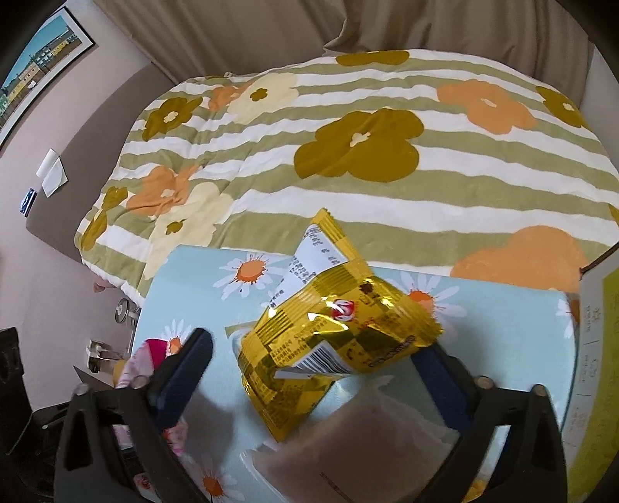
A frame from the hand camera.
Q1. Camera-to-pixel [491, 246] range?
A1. 29.2 cm

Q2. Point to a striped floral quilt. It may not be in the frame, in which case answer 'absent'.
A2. [348, 154]

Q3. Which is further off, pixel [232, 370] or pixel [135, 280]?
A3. pixel [135, 280]

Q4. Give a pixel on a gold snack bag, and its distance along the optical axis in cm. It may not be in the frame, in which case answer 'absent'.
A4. [328, 340], 9.3 cm

